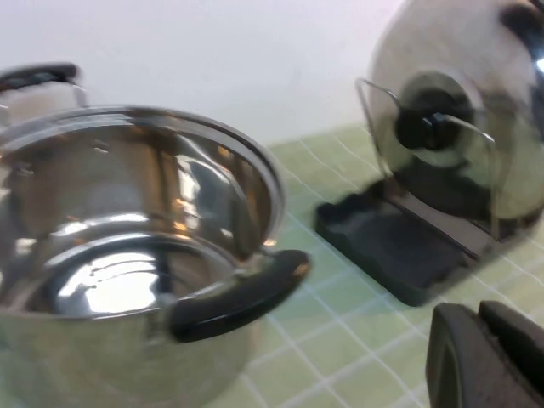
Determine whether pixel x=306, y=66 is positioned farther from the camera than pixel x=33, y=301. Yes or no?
Yes.
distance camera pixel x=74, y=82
45 centimetres.
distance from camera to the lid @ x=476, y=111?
42 centimetres.
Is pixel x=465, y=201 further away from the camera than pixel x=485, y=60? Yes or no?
Yes.
